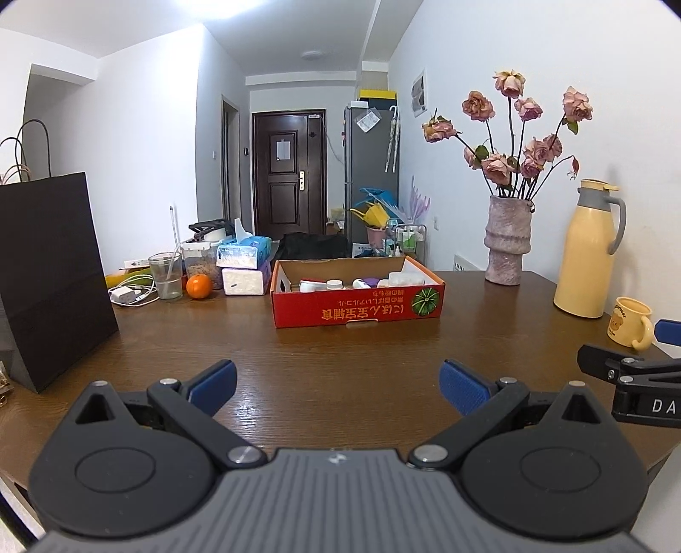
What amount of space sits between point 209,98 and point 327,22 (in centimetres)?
144.0

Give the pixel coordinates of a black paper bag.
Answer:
(46,277)

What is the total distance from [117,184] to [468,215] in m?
3.134

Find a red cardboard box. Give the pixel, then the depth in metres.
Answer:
(357, 309), 0.572 metres

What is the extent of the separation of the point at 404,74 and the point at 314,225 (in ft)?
9.251

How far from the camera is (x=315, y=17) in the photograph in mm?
2299

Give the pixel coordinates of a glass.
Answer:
[166,277]

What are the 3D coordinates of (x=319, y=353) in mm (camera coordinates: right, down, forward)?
(-31, 107, 483)

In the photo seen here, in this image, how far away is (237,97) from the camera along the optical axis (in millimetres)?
3655

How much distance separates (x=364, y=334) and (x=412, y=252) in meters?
1.879

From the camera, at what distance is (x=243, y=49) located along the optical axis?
9.604ft

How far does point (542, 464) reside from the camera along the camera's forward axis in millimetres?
48

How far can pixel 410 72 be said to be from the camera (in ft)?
7.714

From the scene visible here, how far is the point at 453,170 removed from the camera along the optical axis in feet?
5.770

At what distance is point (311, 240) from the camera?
80.42 inches

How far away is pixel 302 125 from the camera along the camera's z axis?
14.532 ft

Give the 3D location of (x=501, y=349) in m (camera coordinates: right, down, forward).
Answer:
(0.269, 0.109, 0.474)

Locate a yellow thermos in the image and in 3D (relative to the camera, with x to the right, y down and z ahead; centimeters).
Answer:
(590, 251), at (54.1, -7.1, 53.0)

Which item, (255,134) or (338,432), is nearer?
(338,432)

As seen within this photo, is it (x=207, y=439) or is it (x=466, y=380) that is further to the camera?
(x=466, y=380)

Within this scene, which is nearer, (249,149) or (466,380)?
(466,380)

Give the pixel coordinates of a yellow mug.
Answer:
(629, 327)
